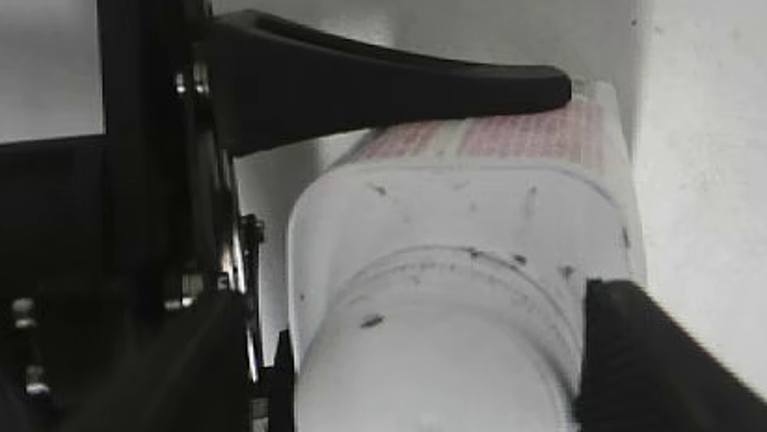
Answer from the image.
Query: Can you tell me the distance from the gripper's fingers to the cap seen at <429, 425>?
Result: My estimate: 0.9 centimeters.
